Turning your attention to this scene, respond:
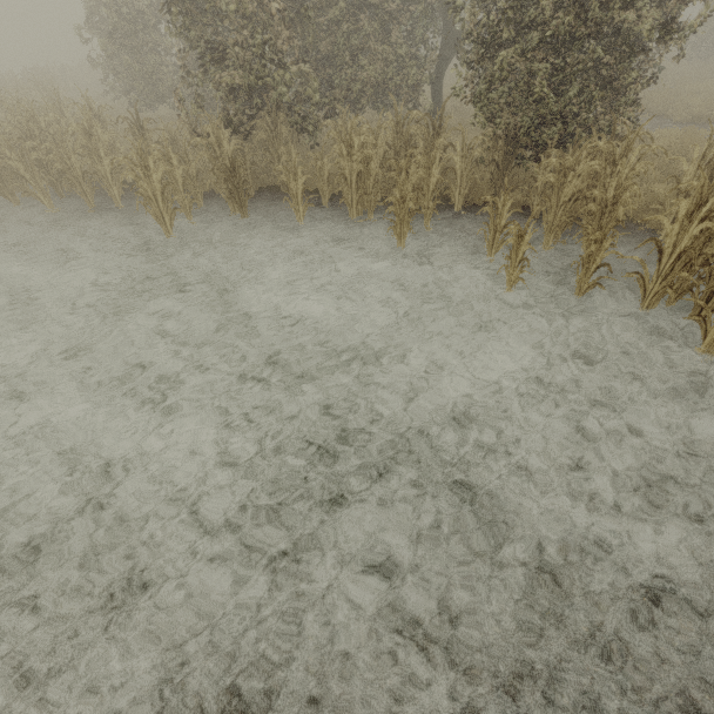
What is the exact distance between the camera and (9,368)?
544 cm

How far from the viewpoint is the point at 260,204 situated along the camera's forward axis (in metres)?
9.55

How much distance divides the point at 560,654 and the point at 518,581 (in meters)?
0.51

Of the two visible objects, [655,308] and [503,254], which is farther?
[503,254]

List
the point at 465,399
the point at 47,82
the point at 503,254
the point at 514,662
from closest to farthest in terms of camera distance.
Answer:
the point at 514,662, the point at 465,399, the point at 503,254, the point at 47,82

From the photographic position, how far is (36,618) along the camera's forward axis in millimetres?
3100

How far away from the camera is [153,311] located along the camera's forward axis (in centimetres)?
633

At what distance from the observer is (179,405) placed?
4.76 metres

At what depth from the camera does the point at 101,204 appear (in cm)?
1012

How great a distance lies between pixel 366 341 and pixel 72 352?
4384 millimetres

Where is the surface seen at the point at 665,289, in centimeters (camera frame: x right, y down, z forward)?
(416, -91, 502)

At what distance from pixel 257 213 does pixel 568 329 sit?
7.33m

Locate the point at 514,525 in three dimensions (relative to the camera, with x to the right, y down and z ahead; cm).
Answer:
(145, 155, 342)

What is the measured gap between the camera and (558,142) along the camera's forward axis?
7731mm

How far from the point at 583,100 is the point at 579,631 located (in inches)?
362

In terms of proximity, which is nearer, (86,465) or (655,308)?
(86,465)

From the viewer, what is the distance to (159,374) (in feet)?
17.1

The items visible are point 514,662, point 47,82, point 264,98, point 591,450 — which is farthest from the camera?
point 47,82

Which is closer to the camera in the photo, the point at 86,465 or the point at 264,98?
the point at 86,465

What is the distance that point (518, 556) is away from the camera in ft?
10.6

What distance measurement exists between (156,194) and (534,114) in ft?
26.4

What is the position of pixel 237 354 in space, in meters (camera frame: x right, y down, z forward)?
(-1.71, -0.04, 5.43)
